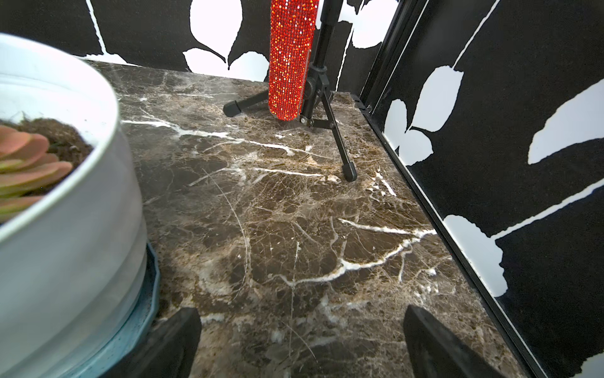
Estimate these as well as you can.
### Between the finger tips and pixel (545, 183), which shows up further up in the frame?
Pixel (545, 183) is further up in the frame.

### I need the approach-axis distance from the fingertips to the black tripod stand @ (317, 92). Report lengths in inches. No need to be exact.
I'd say 9 inches.

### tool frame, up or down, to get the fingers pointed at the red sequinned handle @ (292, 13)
Go up.

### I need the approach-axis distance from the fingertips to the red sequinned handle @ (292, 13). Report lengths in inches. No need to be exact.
I'd say 6 inches.

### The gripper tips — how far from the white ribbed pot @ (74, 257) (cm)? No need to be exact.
About 8 centimetres.

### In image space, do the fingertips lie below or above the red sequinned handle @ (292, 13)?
In the picture, the fingertips are below the red sequinned handle @ (292, 13).

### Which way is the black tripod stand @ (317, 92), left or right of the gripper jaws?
The black tripod stand @ (317, 92)? right.

